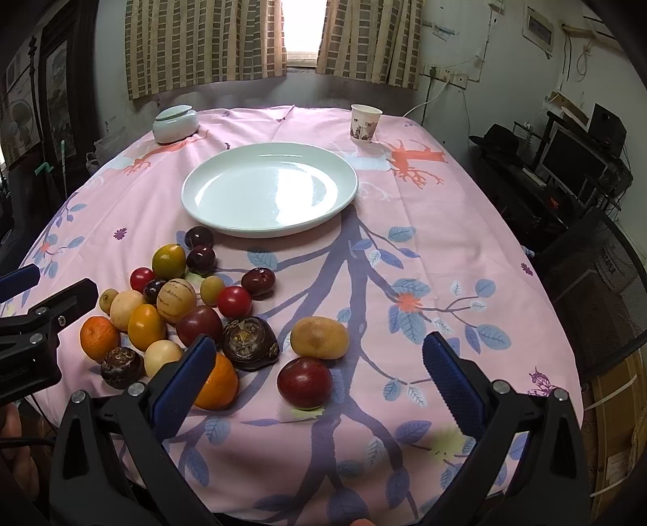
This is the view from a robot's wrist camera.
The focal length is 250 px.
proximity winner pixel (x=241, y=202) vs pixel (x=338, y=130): Pixel (x=241, y=202)
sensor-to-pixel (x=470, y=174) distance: 48.6 inches
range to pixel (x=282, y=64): 35.0 inches
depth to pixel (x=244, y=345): 7.0 inches
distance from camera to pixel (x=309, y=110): 26.7 inches
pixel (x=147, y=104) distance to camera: 37.8 inches
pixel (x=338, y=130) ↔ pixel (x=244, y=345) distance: 22.3 inches
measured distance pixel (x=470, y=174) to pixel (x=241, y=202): 56.6 inches
